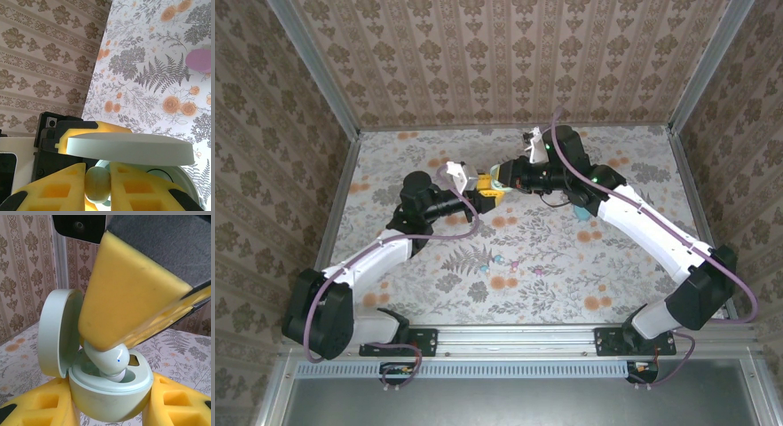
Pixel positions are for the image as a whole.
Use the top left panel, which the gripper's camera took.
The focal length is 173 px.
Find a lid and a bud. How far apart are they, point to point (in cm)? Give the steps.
Lid: at (129, 149), depth: about 6.1 cm
Bud: at (97, 184), depth: about 8.5 cm
Offset in the image plane: about 2.6 cm
Depth offset = 8.5 - 6.1 = 2.4 cm
Straight-line distance = sqrt(offset in the image plane^2 + depth offset^2) = sqrt(2.6^2 + 2.4^2) = 3.5 cm
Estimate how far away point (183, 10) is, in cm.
40.5
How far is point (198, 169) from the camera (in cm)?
32.0
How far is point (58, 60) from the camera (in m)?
0.670
